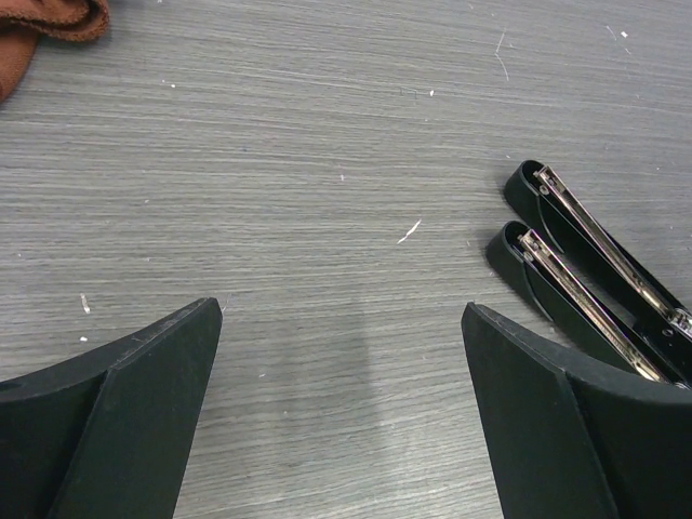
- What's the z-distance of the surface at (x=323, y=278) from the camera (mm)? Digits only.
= 246
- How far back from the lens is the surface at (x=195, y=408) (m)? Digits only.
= 0.126
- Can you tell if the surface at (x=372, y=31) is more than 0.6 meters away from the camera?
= Nope
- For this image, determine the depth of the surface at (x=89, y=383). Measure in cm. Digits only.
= 7.5
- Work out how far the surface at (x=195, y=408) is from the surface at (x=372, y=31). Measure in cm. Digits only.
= 31.0
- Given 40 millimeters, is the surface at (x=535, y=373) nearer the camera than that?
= Nope
